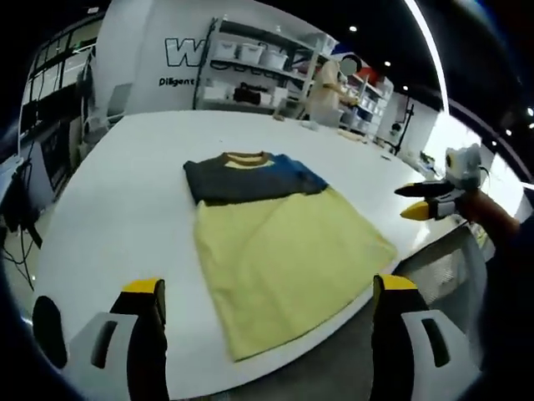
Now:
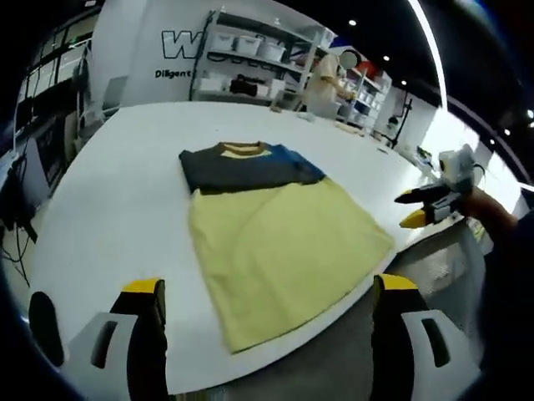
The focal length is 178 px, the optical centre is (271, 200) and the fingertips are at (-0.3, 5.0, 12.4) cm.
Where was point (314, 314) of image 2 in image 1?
[316, 323]
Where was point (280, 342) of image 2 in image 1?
[284, 350]
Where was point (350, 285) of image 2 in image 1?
[352, 294]
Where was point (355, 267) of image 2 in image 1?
[358, 277]
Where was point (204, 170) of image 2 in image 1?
[208, 181]
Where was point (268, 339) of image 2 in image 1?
[271, 347]
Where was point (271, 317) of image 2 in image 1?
[274, 326]
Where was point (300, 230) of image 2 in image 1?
[304, 241]
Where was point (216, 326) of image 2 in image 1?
[220, 336]
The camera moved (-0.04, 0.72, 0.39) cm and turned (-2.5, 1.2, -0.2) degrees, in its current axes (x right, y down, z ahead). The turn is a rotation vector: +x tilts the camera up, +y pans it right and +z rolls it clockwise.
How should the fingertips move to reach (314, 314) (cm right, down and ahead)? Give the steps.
Match in image 1: (316, 323)
Lens distortion: too large to triangulate
Depth by eye: about 17.4 cm
Right of the camera: about 5.1 cm
Down from the camera: about 13.5 cm
From the fingertips = (right, down, depth) - fingertips = (5.1, 13.5, 17.4) - (-0.3, 5.0, 12.4) = (5.4, 8.5, 5.0) cm
Between the fingers? no
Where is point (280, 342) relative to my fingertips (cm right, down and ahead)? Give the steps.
Match in image 1: (284, 350)
Lens distortion: too large to triangulate
Depth by eye: about 14.1 cm
Right of the camera: about 1.0 cm
Down from the camera: about 14.8 cm
From the fingertips = (right, down, depth) - fingertips = (1.0, 14.8, 14.1) - (-0.3, 5.0, 12.4) = (1.3, 9.8, 1.7) cm
Between the fingers? no
